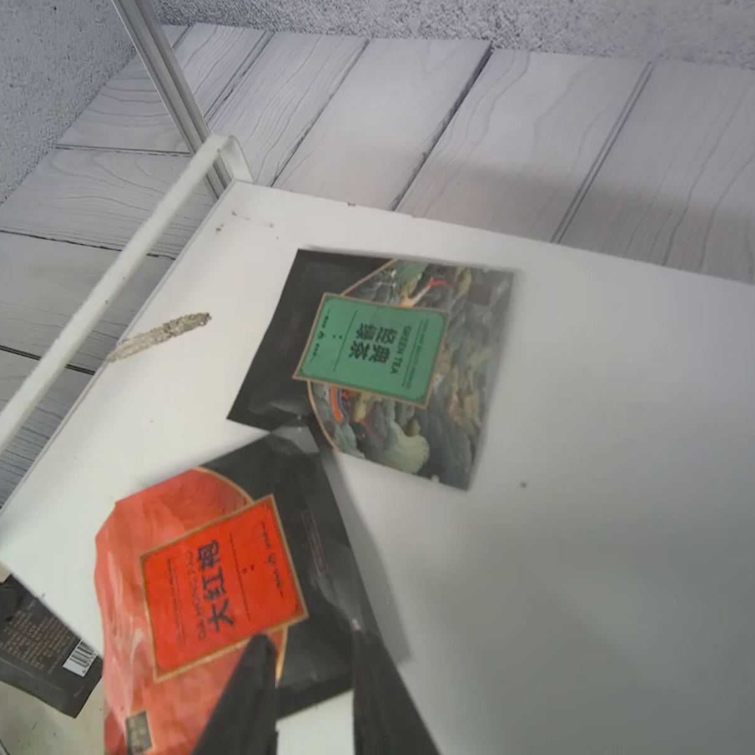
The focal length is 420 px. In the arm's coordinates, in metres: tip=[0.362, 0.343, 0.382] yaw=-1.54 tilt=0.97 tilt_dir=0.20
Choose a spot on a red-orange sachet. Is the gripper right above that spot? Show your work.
Red-orange sachet: at (204, 587)
Spot straight below the gripper: (346, 643)
Error right in the image: about -0.045 m
Error up in the image: about 0.014 m
Image right, in the arm's axes = (cos(yaw), sin(yaw)) = (cos(-1.54), sin(-1.54)) = (0.031, -1.000)
Image up, in the arm's axes = (-sin(yaw), cos(yaw)) = (1.000, 0.031)
Move = error right * image right + error up * image up = -0.045 * (0.031, -1.000) + 0.014 * (1.000, 0.031) = (0.013, 0.045) m
Goal = tip + move = (0.362, 0.343) + (0.013, 0.045) = (0.375, 0.388) m
Distance to move = sqrt(0.013^2 + 0.045^2) = 0.047 m
Lined up (within 0.02 m)? 0.047 >= 0.02, so no
